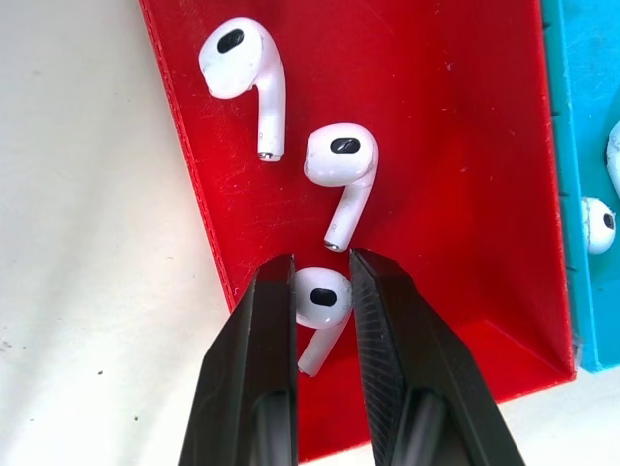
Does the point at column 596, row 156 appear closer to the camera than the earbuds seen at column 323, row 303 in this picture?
no

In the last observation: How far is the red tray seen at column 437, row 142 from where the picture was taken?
11.1 centimeters

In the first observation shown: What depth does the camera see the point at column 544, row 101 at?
8.2 centimeters

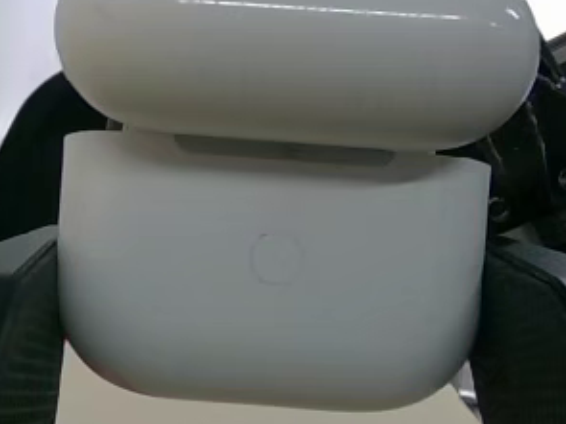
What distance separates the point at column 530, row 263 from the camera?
8.4 centimeters

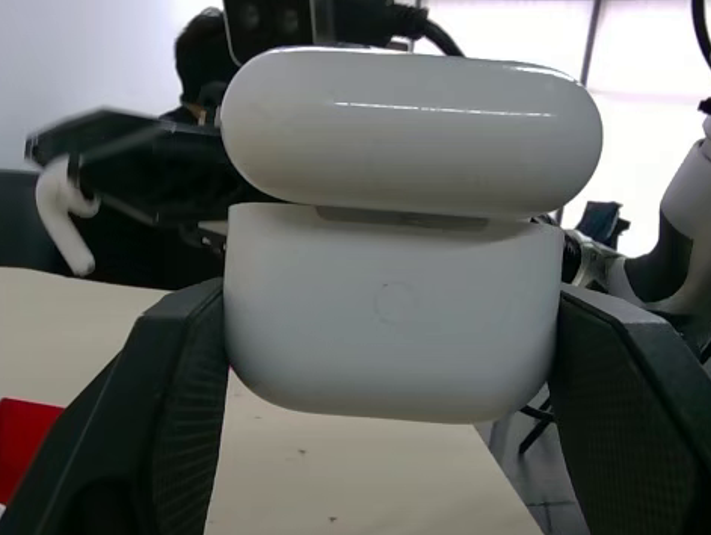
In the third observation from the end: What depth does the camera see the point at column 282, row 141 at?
9.9 centimeters

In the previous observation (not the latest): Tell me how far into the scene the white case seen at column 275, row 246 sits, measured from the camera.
8.6 centimeters

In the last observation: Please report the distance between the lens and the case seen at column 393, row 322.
8.6 centimeters

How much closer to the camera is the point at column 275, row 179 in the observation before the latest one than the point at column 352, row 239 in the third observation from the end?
2.5 centimeters

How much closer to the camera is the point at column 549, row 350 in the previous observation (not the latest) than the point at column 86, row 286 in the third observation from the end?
3.2 centimeters

